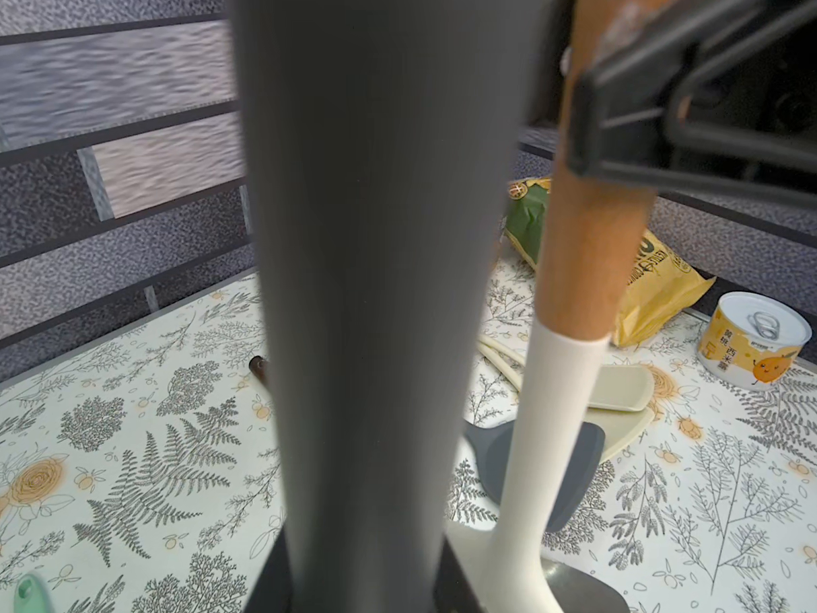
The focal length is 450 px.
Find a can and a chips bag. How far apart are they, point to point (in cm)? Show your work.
Can: at (756, 334), depth ≈ 44.2 cm
Chips bag: at (666, 284), depth ≈ 55.5 cm
Difference in the image plane ≈ 4.2 cm
Depth difference = 55.5 - 44.2 = 11.3 cm
Distance = √(difference in the image plane² + depth difference²) = √(4.2² + 11.3²) = 12.1 cm
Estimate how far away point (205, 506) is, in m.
0.372
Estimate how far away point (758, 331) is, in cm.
44.5
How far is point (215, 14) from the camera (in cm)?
51.2
